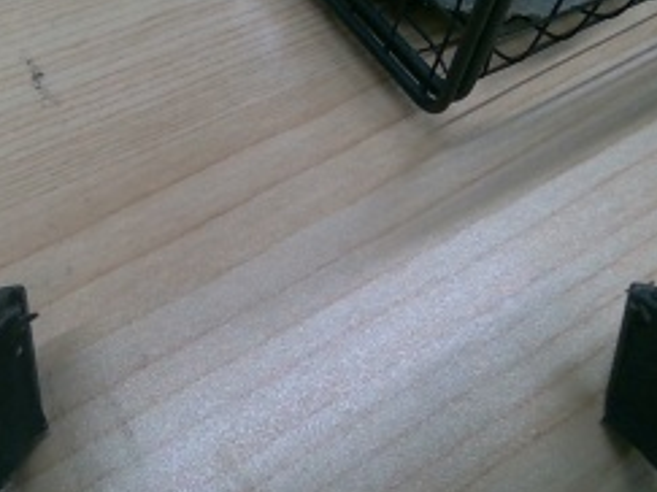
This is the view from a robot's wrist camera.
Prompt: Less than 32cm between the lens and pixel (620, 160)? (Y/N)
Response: Y

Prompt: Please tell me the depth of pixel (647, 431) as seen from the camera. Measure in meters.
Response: ~0.085m

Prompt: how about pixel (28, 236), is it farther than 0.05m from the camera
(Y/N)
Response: Y

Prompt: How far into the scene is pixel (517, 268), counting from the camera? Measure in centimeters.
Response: ~11.6cm

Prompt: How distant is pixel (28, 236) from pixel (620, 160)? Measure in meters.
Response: ~0.122m

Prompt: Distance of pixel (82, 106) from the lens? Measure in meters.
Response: ~0.126m

